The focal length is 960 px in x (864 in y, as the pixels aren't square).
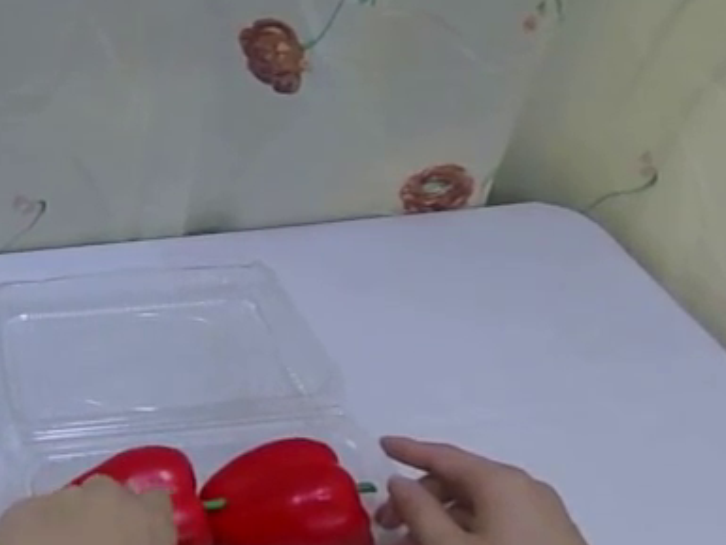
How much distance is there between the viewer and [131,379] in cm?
68.2

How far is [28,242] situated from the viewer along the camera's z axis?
750mm

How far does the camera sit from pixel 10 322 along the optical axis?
2.216ft

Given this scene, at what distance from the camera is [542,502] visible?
564 mm

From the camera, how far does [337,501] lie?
23.09 inches

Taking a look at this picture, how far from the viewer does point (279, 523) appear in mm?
582

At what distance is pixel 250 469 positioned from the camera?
59.9cm
